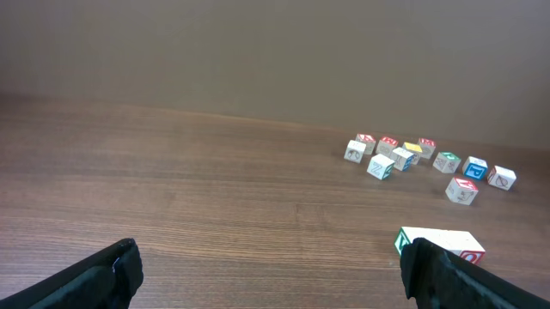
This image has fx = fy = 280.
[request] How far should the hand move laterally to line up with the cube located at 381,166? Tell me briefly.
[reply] 17.7 cm right or so.
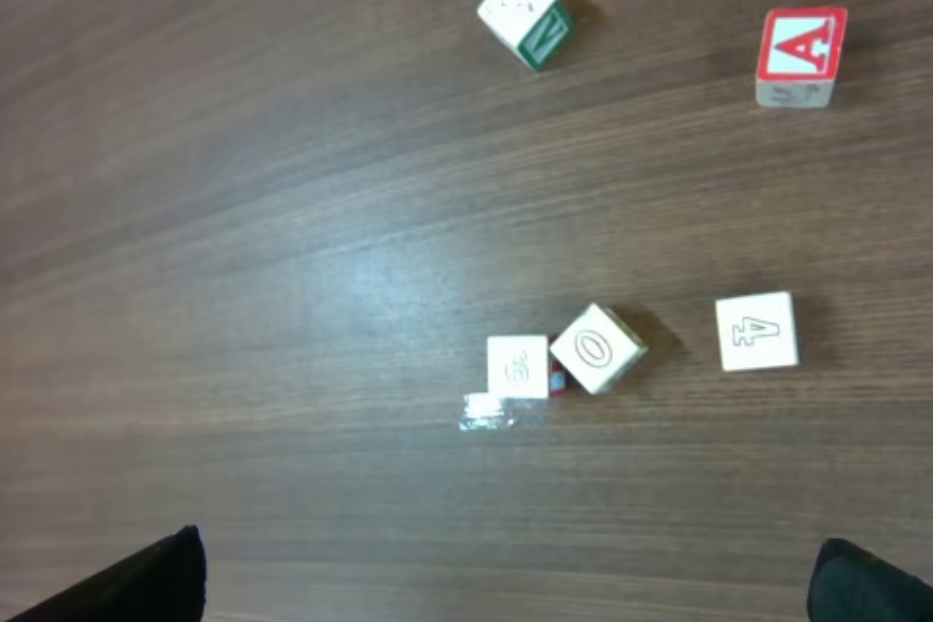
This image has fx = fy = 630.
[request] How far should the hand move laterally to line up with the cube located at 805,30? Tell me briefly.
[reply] 11.9 cm right or so.
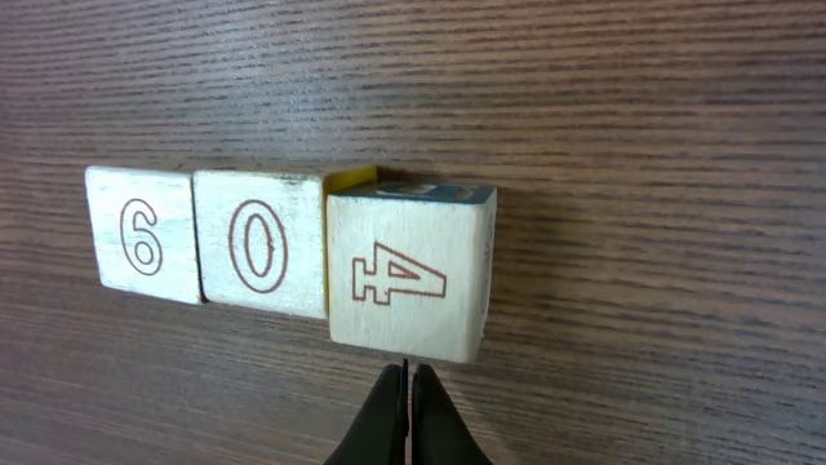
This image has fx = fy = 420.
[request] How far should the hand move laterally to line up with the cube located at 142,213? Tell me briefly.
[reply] 5.9 cm left or so.
